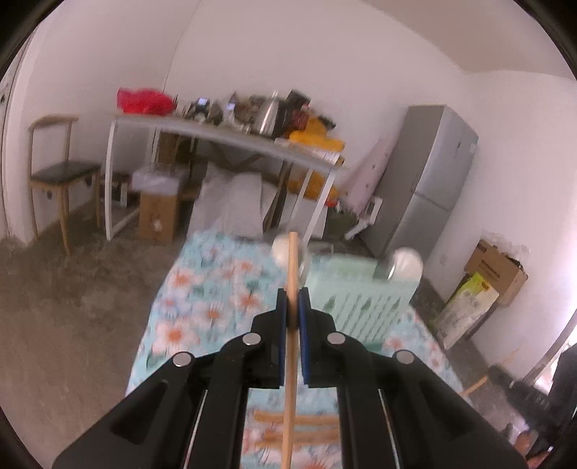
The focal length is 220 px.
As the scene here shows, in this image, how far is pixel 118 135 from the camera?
1.29m

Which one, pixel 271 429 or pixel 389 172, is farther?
pixel 389 172

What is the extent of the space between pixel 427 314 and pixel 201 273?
1737 millimetres

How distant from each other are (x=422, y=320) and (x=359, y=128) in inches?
72.36

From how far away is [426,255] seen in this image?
2012 mm

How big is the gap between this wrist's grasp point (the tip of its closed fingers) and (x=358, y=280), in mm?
155

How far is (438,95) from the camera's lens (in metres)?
1.70

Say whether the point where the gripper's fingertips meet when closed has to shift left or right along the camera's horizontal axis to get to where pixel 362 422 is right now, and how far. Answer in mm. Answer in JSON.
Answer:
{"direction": "right", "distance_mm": 20}

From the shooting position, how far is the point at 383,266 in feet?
1.03

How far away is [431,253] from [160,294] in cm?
245.6

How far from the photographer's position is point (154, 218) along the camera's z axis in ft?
3.55

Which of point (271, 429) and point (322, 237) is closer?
point (271, 429)

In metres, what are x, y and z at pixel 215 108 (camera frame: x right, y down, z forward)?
(-0.311, -0.568, 0.777)

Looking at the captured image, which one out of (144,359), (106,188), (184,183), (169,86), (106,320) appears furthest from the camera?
(169,86)

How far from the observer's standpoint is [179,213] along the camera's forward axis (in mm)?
1184

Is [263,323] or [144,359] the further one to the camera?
[144,359]

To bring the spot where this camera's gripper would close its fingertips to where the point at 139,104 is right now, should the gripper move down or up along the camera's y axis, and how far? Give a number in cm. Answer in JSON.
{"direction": "up", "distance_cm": 65.2}

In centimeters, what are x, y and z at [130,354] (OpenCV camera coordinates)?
(-55.7, 39.4, 56.1)

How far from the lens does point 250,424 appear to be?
0.17 meters

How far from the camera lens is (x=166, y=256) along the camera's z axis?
42.90 inches

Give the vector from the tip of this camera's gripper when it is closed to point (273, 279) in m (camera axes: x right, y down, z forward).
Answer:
(-0.031, 0.037, 0.308)

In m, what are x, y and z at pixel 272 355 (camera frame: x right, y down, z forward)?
(-0.006, 0.043, 0.077)

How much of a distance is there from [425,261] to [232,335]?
239.6 cm

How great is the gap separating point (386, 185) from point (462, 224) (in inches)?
35.49

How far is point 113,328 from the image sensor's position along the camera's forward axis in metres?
0.61

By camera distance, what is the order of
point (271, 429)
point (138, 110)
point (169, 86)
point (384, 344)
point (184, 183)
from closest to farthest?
point (271, 429) → point (384, 344) → point (138, 110) → point (184, 183) → point (169, 86)
